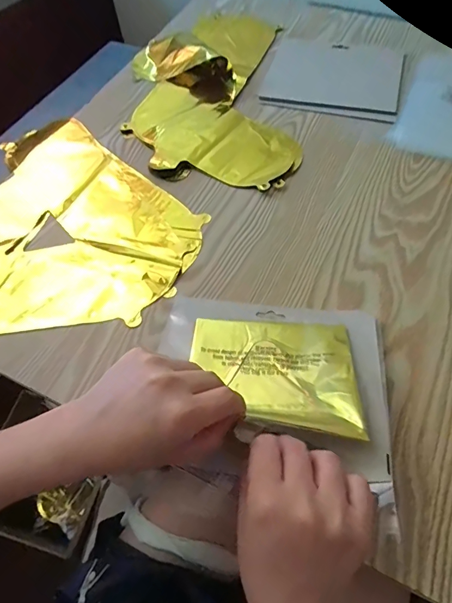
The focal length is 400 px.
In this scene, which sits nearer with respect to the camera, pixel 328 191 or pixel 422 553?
pixel 422 553

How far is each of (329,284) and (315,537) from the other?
0.25 m

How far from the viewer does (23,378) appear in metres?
0.37

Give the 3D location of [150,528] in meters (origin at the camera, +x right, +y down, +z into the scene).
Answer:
(-0.079, 0.238, 0.420)

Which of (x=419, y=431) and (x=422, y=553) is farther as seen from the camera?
(x=419, y=431)

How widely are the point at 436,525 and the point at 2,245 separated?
1.635 feet

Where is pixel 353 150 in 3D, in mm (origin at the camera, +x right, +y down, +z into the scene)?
(167, -197, 524)

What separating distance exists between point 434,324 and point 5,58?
1.10 m

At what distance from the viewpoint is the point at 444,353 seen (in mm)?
361

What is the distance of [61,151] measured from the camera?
554 millimetres

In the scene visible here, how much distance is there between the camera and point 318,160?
0.52m

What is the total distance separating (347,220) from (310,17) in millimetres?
509

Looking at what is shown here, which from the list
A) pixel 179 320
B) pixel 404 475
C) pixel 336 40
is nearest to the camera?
pixel 404 475

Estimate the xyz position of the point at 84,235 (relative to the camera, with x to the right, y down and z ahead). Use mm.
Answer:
(-167, -78, 470)

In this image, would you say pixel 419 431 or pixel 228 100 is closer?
pixel 419 431

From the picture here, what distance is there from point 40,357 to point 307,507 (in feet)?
0.92

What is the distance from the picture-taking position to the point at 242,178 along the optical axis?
49.9 cm

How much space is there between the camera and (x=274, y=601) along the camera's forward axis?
0.731ft

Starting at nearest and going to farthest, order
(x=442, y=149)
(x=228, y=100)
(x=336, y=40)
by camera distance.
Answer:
(x=442, y=149)
(x=228, y=100)
(x=336, y=40)

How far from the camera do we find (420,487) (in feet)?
0.98

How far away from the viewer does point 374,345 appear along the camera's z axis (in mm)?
347

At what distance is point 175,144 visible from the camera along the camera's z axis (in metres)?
0.54

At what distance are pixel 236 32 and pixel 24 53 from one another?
61.4 centimetres
